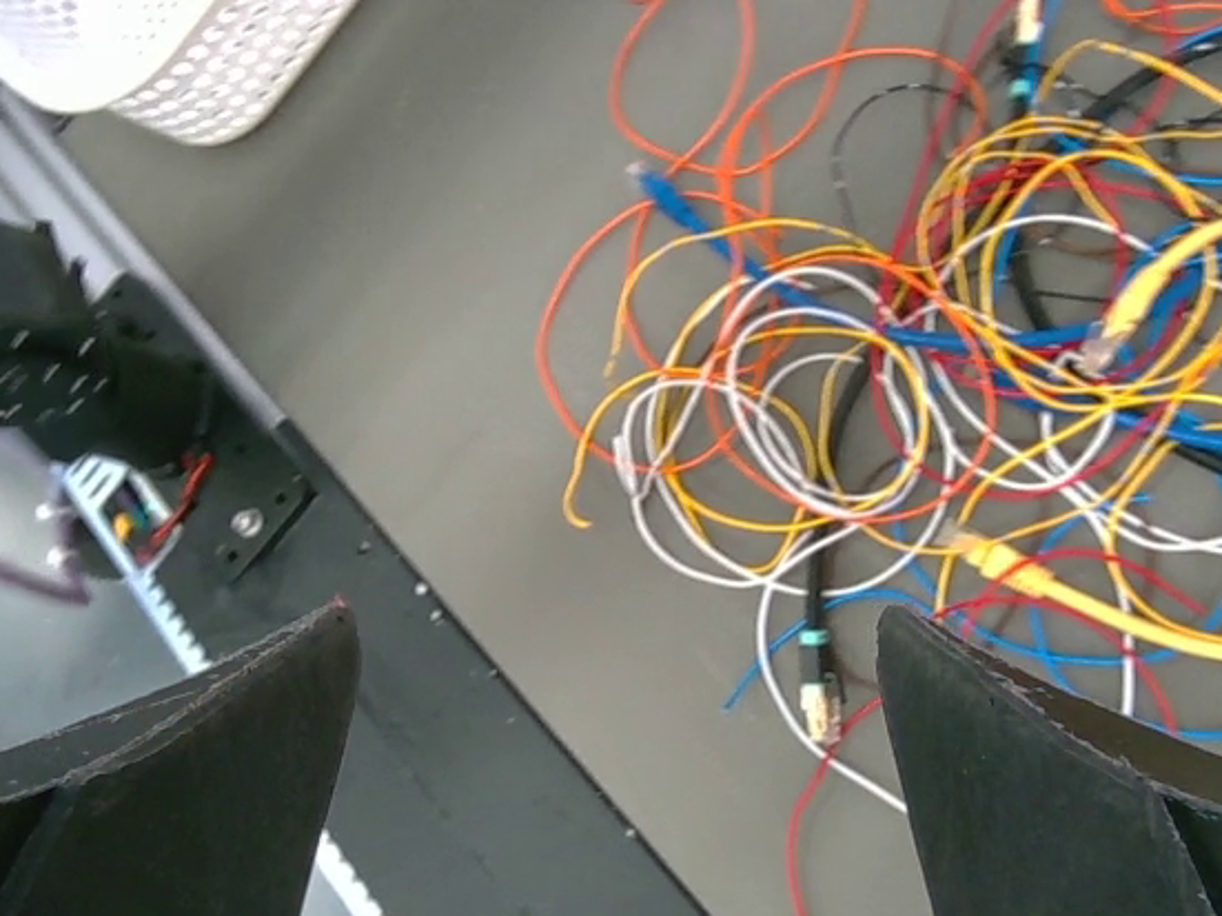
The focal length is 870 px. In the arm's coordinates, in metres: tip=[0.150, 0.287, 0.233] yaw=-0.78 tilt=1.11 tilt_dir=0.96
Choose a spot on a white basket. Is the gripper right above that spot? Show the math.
White basket: at (191, 52)
Spot straight below the gripper: (794, 664)
Gap right in the picture ≈ -0.273 m
Gap up in the picture ≈ 0.295 m
Picture right, in the arm's axes = (cos(yaw), sin(yaw)) = (cos(-0.78), sin(-0.78)) = (0.711, -0.703)
Picture up, in the arm's axes = (-sin(yaw), cos(yaw)) = (0.703, 0.711)
Move = gap right * picture right + gap up * picture up = -0.273 * (0.711, -0.703) + 0.295 * (0.703, 0.711) = (0.013, 0.402) m
Goal = tip + move = (0.150, 0.287) + (0.013, 0.402) = (0.163, 0.689) m
Length of the move = sqrt(0.013^2 + 0.402^2) = 0.402 m
Lined up (within 0.02 m)? 0.402 >= 0.02, so no
